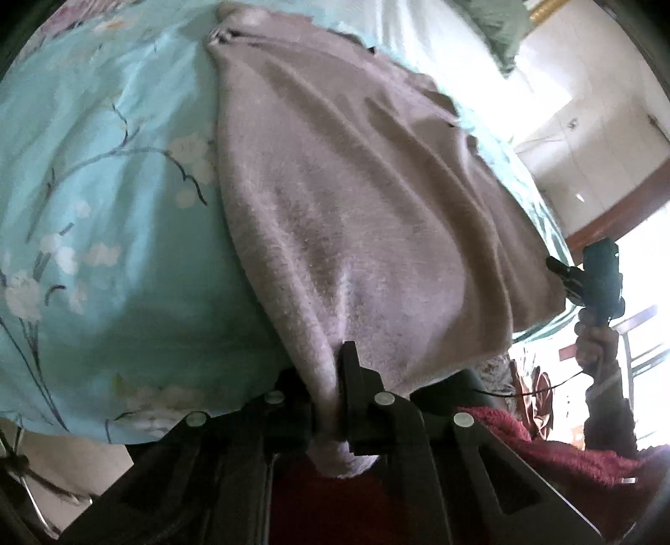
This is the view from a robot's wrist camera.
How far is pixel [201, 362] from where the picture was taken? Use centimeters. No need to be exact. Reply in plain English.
10 cm or so.
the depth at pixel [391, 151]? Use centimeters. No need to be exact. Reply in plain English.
22 cm or so.
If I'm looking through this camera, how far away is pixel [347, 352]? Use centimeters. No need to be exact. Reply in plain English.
Depth: 10 cm.
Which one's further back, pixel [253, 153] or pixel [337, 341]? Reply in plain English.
That would be pixel [253, 153].
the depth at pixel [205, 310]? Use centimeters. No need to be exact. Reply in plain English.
It's roughly 10 cm from the lens.
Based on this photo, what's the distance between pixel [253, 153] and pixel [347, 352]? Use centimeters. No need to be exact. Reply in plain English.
Around 12 cm, point to point.
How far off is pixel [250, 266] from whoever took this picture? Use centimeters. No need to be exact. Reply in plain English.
It's about 11 cm away.
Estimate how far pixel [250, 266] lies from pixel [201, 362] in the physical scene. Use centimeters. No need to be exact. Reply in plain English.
5 cm
